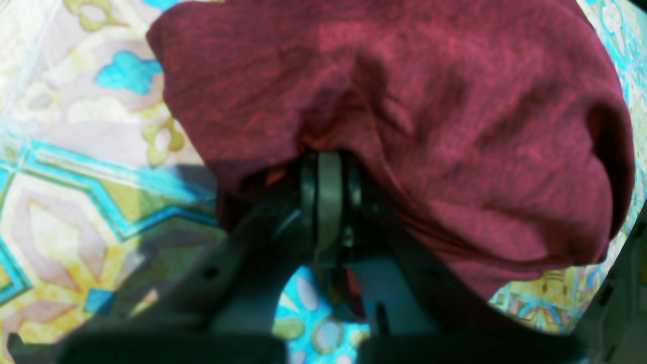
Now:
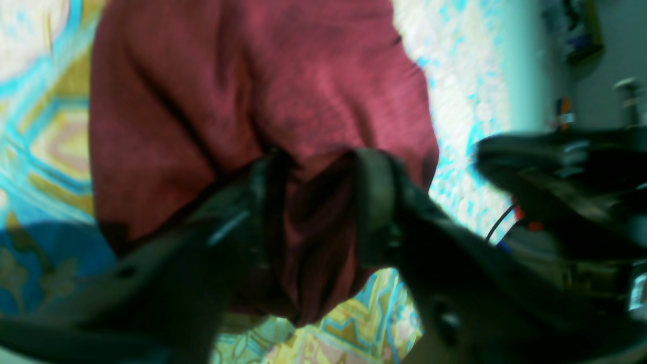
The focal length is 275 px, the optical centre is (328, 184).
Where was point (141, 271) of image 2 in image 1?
on the gripper
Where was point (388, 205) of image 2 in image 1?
moved
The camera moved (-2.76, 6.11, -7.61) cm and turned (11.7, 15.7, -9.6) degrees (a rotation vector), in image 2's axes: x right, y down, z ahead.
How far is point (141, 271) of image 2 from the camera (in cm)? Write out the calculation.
In image 1: it moves with the camera, so can't triangulate
Estimated depth ≈ 5.8 cm
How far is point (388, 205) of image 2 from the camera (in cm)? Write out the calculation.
In image 1: it moved, so can't triangulate
Estimated depth ≈ 8.9 cm
